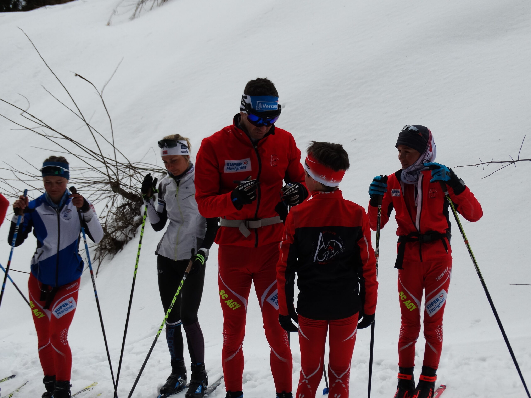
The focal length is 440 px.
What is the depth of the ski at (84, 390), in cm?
368.0
